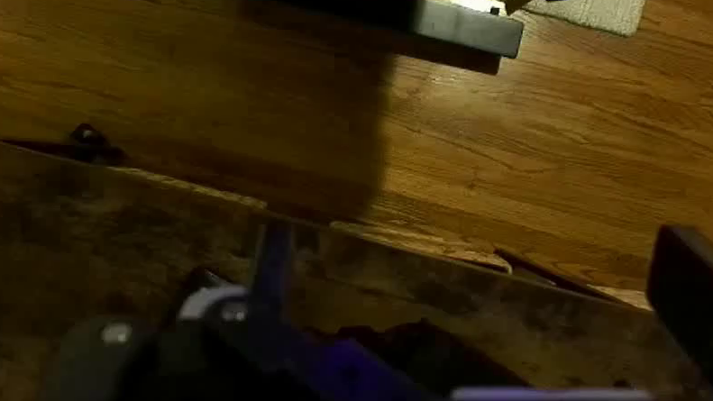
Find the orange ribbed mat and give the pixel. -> orange ribbed mat not found
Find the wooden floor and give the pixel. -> [583, 142]
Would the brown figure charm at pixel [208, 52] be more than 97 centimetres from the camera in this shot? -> no brown figure charm in view
